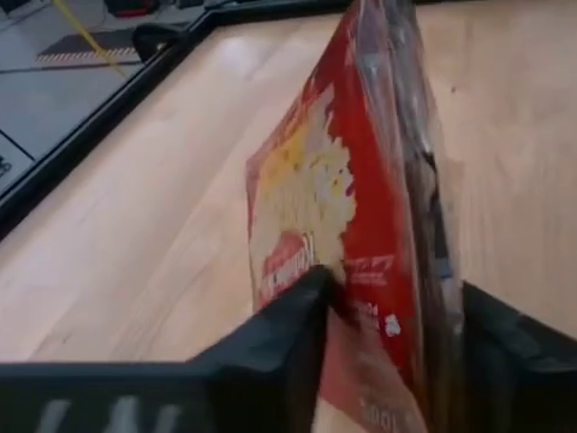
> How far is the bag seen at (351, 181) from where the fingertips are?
About 3.3 centimetres.
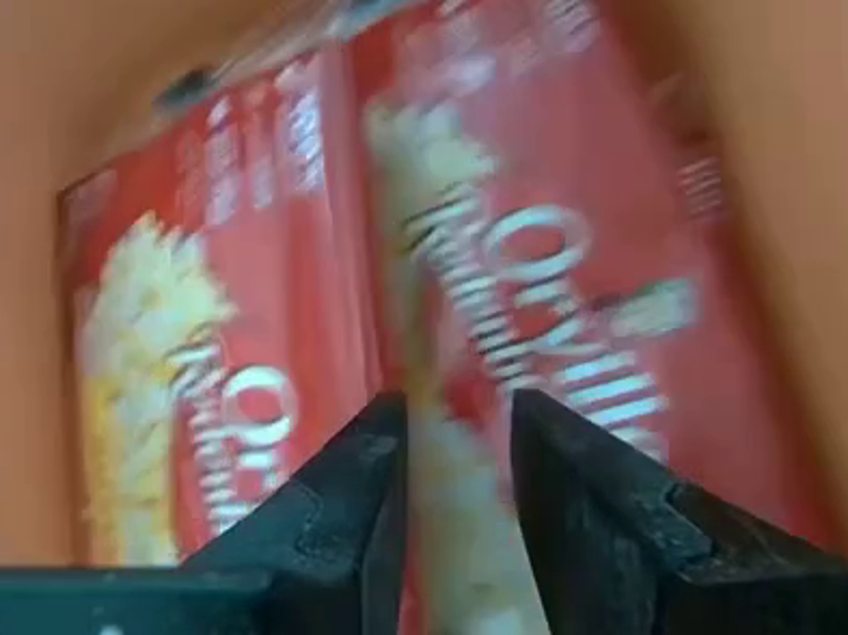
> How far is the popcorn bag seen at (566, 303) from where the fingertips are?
About 3.3 centimetres.
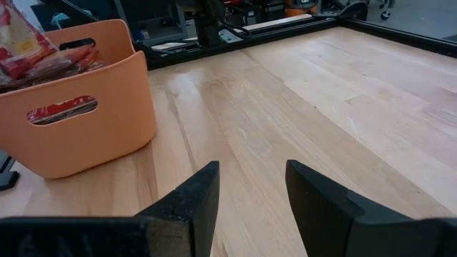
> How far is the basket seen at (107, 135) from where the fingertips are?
About 21.2 centimetres.
